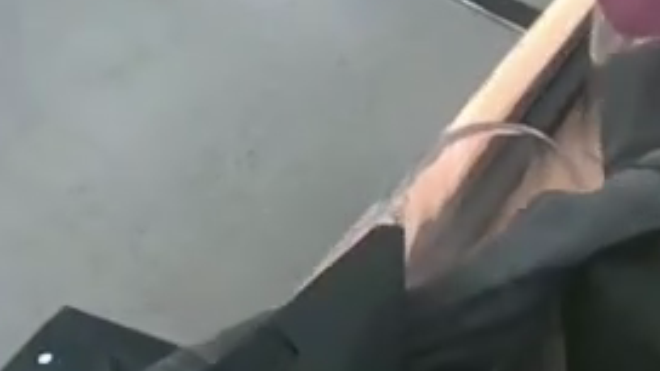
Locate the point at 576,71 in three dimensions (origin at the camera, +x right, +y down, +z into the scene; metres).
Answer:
(0.126, -0.058, 0.386)

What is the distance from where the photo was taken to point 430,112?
61.77 inches

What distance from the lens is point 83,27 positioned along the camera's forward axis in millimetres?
1748

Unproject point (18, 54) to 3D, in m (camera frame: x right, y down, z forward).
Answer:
(-0.653, -0.281, 1.719)

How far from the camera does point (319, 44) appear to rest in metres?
1.682

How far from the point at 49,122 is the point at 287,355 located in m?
1.644

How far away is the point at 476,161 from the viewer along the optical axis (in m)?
0.359

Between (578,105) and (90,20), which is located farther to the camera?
(90,20)

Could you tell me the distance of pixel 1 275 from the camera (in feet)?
4.718

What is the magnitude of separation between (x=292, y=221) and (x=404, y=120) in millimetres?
310

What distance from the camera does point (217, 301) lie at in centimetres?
138.4

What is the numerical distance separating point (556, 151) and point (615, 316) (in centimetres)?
30.2

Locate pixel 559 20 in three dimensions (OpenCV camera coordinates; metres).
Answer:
(0.121, -0.087, 0.400)

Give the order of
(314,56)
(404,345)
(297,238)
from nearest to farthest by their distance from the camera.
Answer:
(404,345) → (297,238) → (314,56)

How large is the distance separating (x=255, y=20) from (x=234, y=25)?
0.048 m

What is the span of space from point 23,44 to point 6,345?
0.681m

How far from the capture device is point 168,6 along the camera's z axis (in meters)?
1.771

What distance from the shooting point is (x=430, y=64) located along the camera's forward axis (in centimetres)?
163.6

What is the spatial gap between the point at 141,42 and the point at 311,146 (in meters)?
0.467

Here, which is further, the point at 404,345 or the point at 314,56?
the point at 314,56

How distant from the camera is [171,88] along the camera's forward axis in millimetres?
1643

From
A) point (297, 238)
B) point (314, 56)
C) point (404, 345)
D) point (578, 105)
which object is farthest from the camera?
point (314, 56)
